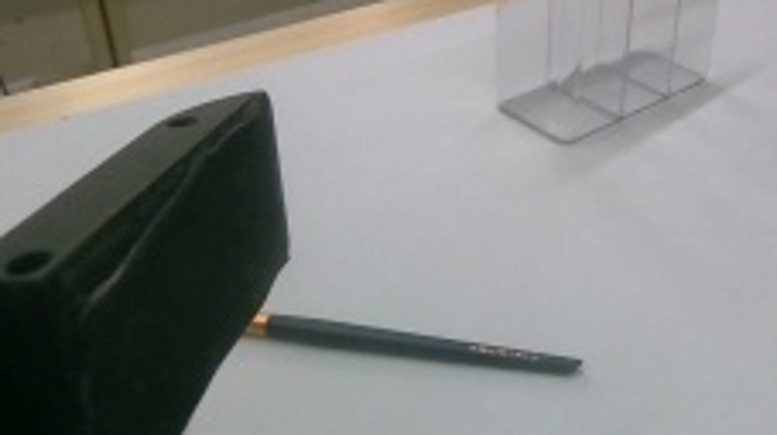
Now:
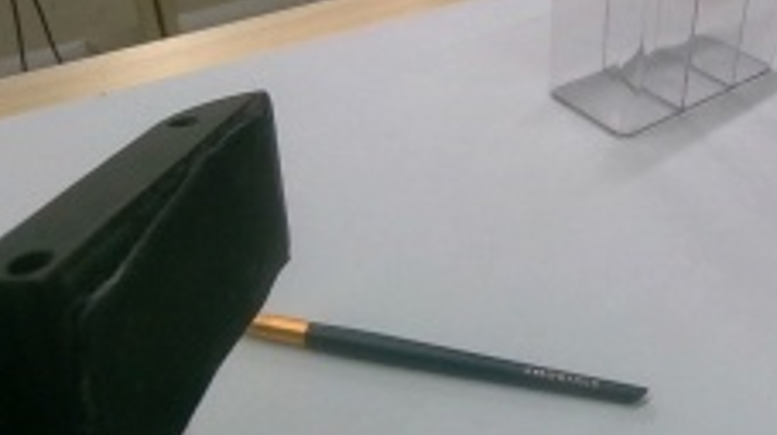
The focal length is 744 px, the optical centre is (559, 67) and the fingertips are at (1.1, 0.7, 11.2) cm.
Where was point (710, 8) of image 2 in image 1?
[645, 25]
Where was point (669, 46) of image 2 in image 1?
[607, 61]
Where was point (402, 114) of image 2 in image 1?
[356, 129]
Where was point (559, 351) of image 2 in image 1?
[503, 331]
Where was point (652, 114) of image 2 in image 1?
[593, 123]
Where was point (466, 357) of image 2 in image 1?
[413, 339]
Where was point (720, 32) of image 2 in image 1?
[656, 47]
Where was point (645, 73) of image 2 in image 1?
[585, 86]
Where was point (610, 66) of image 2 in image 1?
[553, 81]
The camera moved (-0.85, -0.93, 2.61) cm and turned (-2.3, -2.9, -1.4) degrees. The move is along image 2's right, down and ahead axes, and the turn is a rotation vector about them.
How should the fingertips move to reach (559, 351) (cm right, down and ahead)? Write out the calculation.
Match in image 1: (503, 331)
Lens distortion: small
Without the rotation = (503, 331) rotated by (2.3, 2.9, 1.4) degrees = (535, 296)
Disparity in y = 296 - 351 = -55 px
Pixels from centre = 296 - 67 = 229 px
Depth = (focal length * move down - pixels from centre * move ahead) / disparity = (744 * (-0.93) - 229 * 2.61) / (-55) = (-691.92 - 597.69) / (-55) = -1289.61 / (-55) = 23.4 cm
Right of the camera = (x - centre x) * depth / focal length = (559 - 559) * 23.4 / 744 = 0.0 cm
Down from the camera = (y - centre y) * depth / focal length = (351 - 67) * 23.4 / 744 = 8.9 cm
Offset = (right, down, depth) - fingertips = (0.0, 8.9, 23.4) - (1.1, 0.7, 11.2) = (-1.1, 8.2, 12.2) cm
Between the fingers? no
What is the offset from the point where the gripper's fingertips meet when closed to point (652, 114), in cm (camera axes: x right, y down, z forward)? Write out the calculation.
Match in image 1: (593, 123)
Lens distortion: small
Without the rotation = (593, 123) rotated by (2.3, 2.9, 1.4) degrees = (630, 94)
Disparity in x = 630 - 652 = -22 px
Pixels from centre = 630 - 559 = 71 px
Depth = (focal length * move right - pixels from centre * move ahead) / disparity = (744 * (-0.85) - 71 * 2.61) / (-22) = (-632.4 - 185.31) / (-22) = -817.71 / (-22) = 37.2 cm
Right of the camera = (x - centre x) * depth / focal length = (652 - 559) * 37.2 / 744 = 4.7 cm
Down from the camera = (y - centre y) * depth / focal length = (114 - 67) * 37.2 / 744 = 2.4 cm
Offset = (right, down, depth) - fingertips = (4.7, 2.4, 37.2) - (1.1, 0.7, 11.2) = (3.6, 1.7, 26.0) cm
Between the fingers? no
